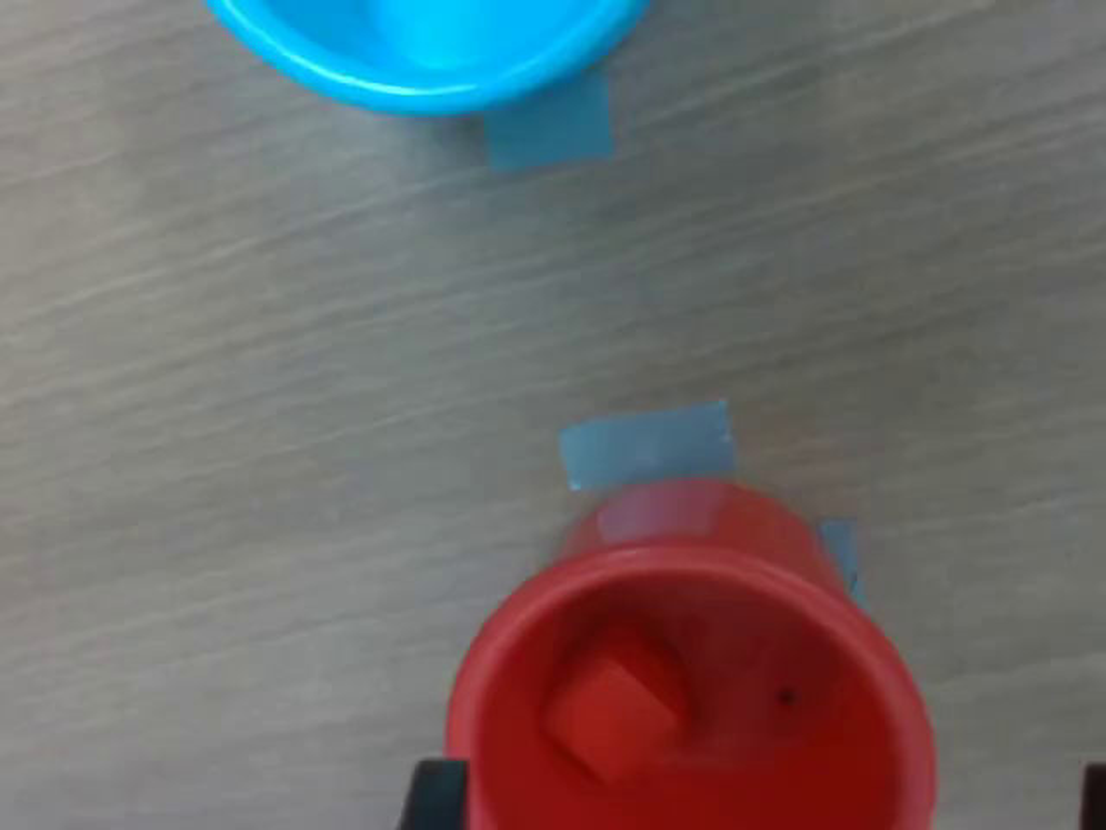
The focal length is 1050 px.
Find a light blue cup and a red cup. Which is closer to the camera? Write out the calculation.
Light blue cup: at (458, 73), depth ≈ 18.6 cm
Red cup: at (778, 709), depth ≈ 26.9 cm
Depths: 18.6 < 26.9
Closer: light blue cup
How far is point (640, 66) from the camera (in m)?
0.25
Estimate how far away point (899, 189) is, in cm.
24.6
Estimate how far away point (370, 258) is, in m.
0.27
